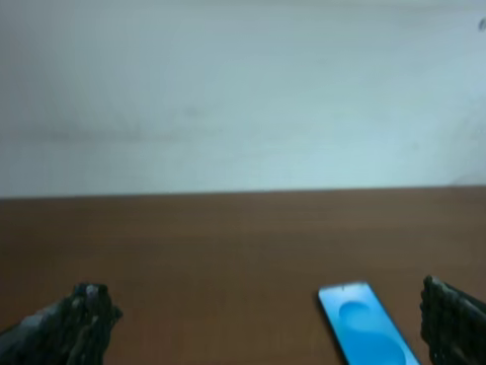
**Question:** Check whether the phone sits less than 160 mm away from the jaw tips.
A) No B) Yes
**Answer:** A) No

